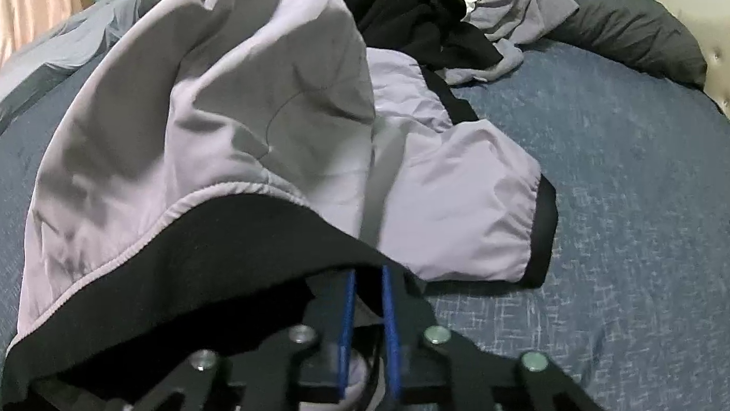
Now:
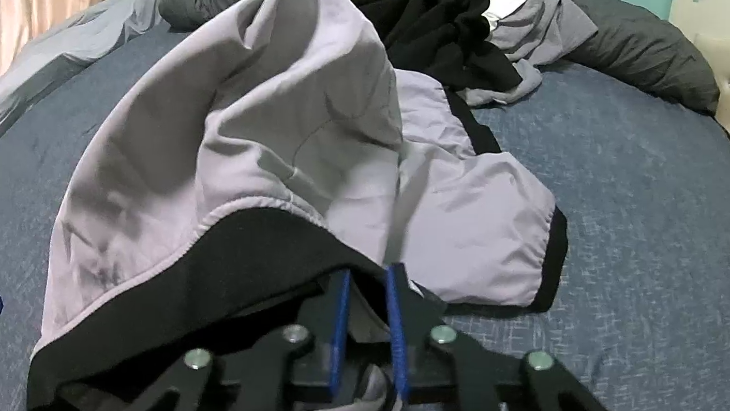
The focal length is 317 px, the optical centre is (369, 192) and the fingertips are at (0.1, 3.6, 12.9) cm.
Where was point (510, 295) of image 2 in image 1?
[496, 269]
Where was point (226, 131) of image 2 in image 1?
[195, 107]
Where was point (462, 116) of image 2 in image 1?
[439, 90]
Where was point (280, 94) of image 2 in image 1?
[248, 66]
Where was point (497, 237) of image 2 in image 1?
[478, 207]
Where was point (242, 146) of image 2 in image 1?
[215, 123]
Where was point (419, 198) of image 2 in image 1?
[396, 173]
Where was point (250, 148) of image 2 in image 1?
[223, 126]
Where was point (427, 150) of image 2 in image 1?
[402, 123]
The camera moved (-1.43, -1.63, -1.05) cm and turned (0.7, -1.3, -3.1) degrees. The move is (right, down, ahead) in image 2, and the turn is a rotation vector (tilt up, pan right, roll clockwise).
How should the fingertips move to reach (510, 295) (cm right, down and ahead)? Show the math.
Match in image 1: (496, 269)
Lens distortion: too large to triangulate
Estimated depth: about 21.5 cm
Right of the camera: about 10.7 cm
Down from the camera: about 7.9 cm
From the fingertips = (right, down, depth) - fingertips = (10.7, 7.9, 21.5) - (0.1, 3.6, 12.9) = (10.6, 4.3, 8.6) cm
Between the fingers? no
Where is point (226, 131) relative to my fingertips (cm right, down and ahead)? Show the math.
Match in image 1: (195, 107)
Lens distortion: too large to triangulate
Estimated depth: about 14.5 cm
Right of the camera: about -7.1 cm
Down from the camera: about -3.0 cm
From the fingertips = (right, down, depth) - fingertips = (-7.1, -3.0, 14.5) - (0.1, 3.6, 12.9) = (-7.2, -6.6, 1.6) cm
Between the fingers? no
